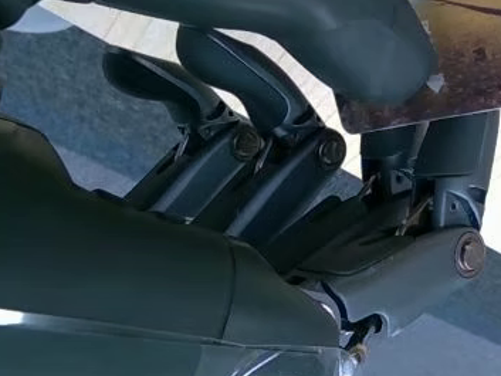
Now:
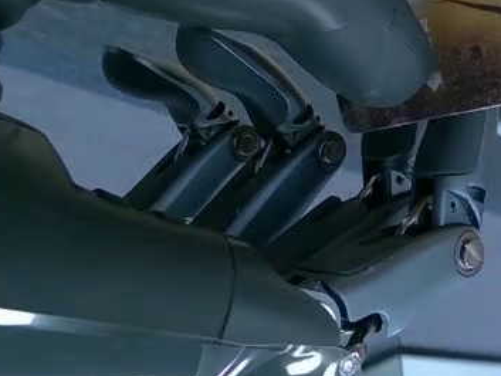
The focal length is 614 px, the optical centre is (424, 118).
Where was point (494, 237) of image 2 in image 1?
out of view
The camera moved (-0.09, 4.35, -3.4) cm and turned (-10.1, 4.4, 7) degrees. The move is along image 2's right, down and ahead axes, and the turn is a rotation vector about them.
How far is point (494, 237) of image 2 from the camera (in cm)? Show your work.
Same point in image 1: out of view, so can't triangulate
Depth by eye ~ 224.5 cm
